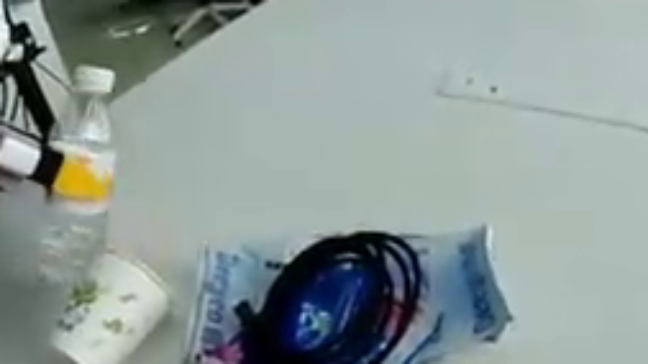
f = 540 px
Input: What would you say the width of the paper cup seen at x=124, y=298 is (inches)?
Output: I'd say 2.2 in.
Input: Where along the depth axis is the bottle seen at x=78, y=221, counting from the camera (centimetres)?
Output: 37.5 cm from the camera.
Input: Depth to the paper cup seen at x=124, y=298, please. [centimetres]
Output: Approximately 34.5 cm.
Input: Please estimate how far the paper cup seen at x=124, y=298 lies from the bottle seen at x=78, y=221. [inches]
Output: About 3.0 in, straight-line.
